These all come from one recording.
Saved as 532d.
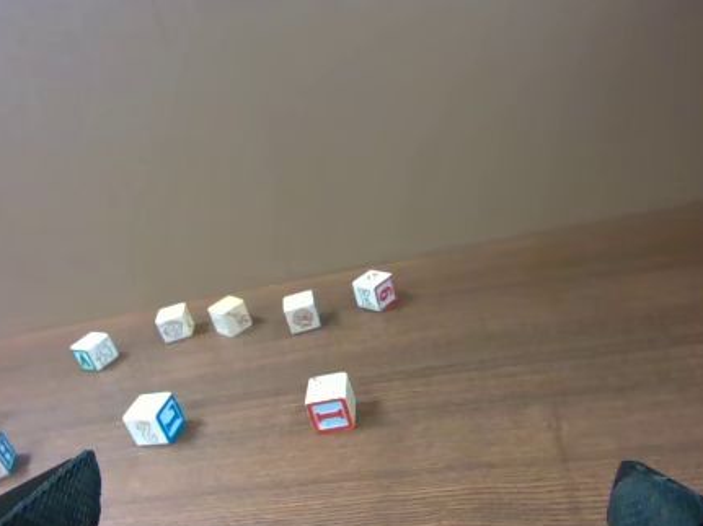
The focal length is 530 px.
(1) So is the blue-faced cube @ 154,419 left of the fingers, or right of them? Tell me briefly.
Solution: Easy: left.
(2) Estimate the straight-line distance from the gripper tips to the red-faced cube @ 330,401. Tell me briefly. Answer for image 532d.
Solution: 0.286 metres, roughly.
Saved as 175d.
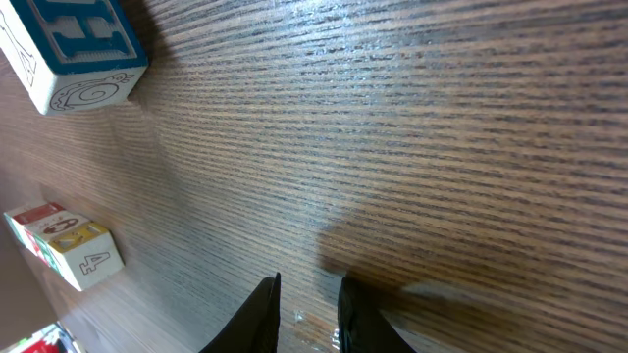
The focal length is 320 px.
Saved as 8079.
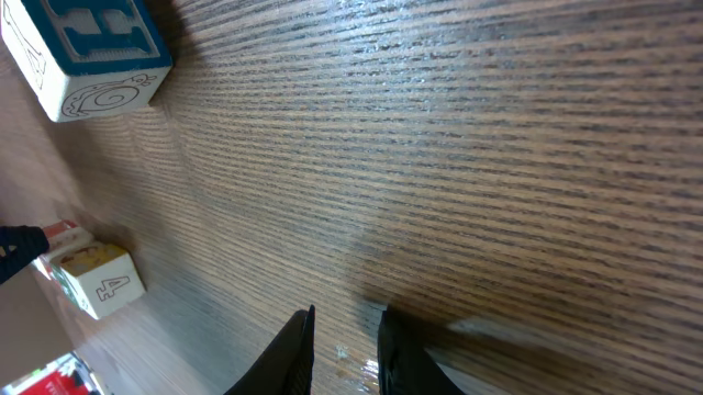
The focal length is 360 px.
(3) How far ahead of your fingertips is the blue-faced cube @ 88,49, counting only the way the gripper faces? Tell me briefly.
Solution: Still 0.028 metres.
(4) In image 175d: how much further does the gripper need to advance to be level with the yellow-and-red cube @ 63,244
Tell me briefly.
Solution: 0.093 metres more.
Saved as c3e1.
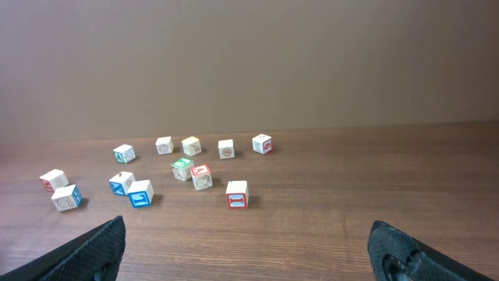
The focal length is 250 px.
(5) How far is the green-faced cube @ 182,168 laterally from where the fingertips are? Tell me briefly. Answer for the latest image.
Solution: 0.120 metres to the left, more or less.
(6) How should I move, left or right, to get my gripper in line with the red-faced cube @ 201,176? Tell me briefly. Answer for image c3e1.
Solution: Left, as far as I can tell.
